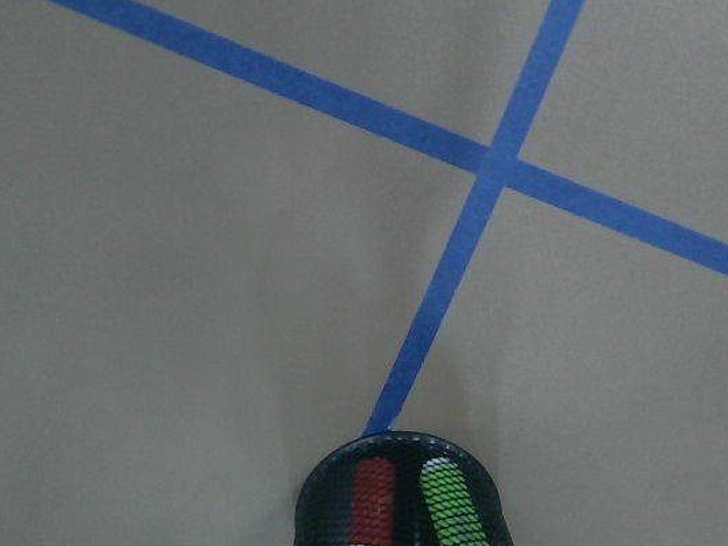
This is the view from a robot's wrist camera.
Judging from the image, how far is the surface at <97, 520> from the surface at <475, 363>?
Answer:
Best guess: 16 centimetres.
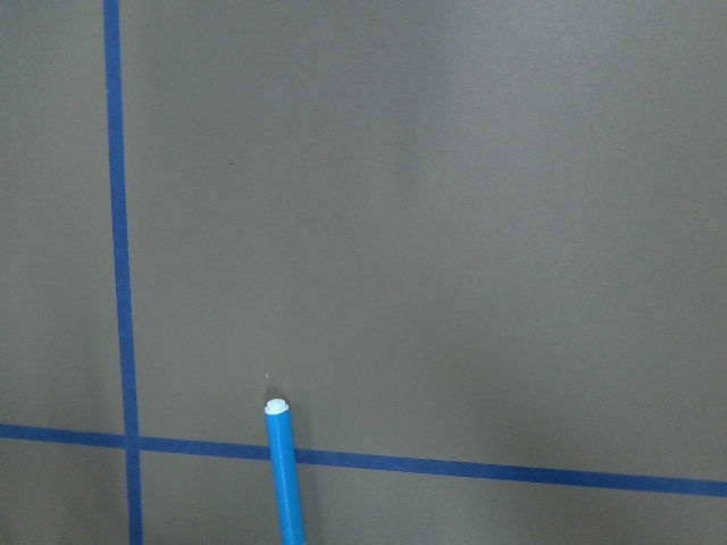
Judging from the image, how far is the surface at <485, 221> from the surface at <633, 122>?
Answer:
Best guess: 10 centimetres.
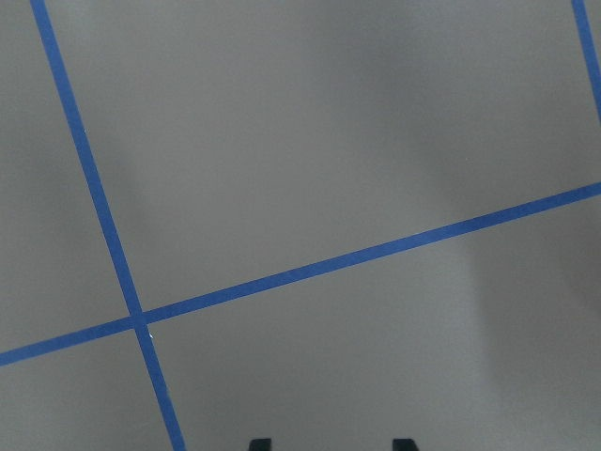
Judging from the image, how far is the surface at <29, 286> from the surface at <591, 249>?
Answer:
Best guess: 45 centimetres.
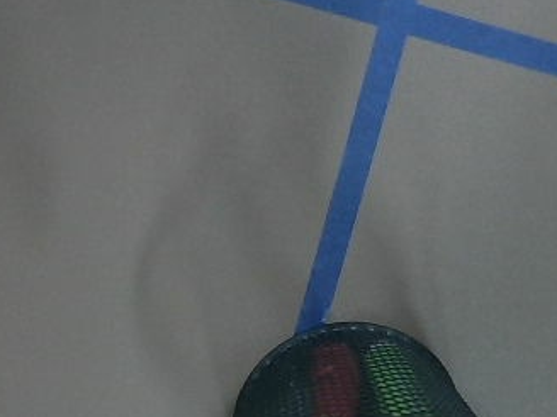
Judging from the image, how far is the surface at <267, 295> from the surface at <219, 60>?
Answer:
Best guess: 8 centimetres.
